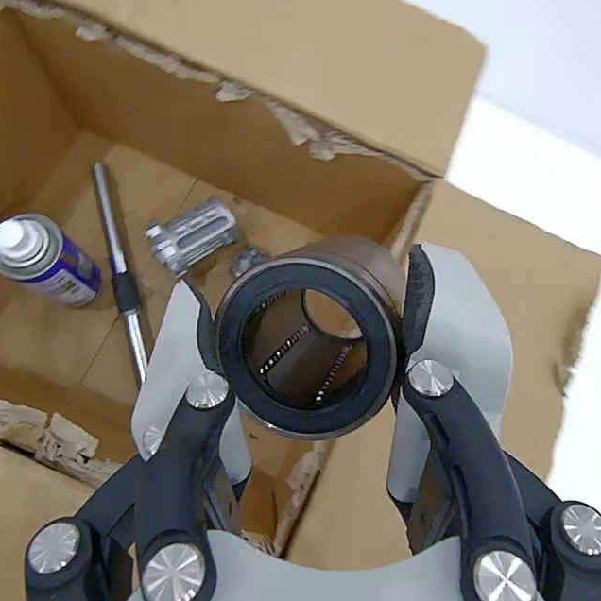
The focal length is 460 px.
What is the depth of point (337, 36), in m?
0.283
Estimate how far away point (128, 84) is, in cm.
30.7
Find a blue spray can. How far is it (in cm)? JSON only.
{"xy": [31, 251], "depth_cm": 26.6}
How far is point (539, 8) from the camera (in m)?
1.478
